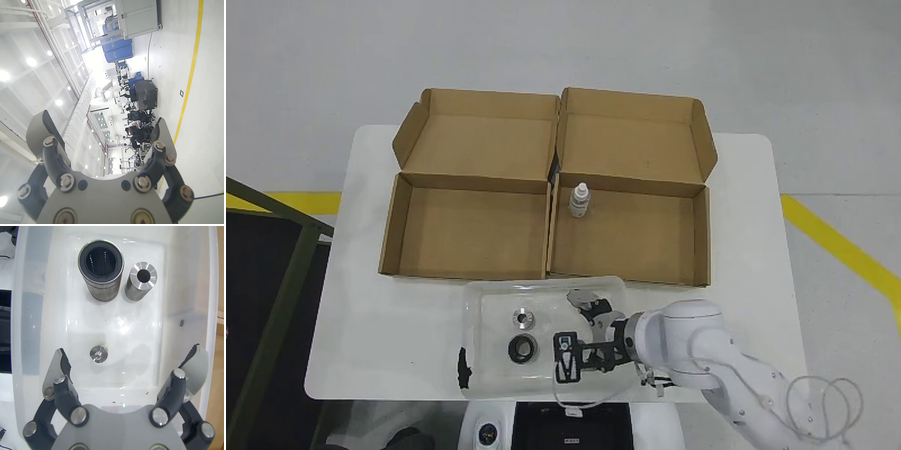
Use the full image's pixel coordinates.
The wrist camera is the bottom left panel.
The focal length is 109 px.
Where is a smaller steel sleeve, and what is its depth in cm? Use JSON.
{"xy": [140, 282], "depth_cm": 14.3}
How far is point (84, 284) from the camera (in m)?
0.185
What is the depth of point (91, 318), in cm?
19.1
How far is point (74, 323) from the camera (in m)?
0.189
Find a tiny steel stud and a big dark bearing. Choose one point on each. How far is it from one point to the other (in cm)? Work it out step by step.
Tiny steel stud: pixel (98, 354), depth ≈ 15.4 cm
Big dark bearing: pixel (100, 278), depth ≈ 12.1 cm
Offset across the image ≈ 9.0 cm
Depth offset = 15.4 − 12.1 = 3.3 cm
Total distance = √(offset across the image² + depth offset²) = √(9.0² + 3.3²) = 9.6 cm
